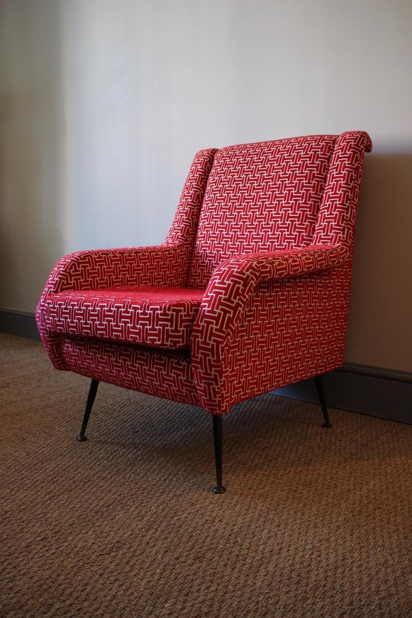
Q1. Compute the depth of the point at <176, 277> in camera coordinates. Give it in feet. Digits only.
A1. 11.4

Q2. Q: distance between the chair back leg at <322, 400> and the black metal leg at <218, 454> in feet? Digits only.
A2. 2.2

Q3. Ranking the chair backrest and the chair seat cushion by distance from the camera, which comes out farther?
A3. chair backrest

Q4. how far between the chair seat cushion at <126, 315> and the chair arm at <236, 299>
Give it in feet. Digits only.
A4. 1.2

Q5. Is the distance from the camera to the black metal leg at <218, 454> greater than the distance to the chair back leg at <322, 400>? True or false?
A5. False.

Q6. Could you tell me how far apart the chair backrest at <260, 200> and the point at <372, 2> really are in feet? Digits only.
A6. 2.8

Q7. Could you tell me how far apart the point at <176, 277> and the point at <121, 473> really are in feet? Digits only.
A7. 2.9

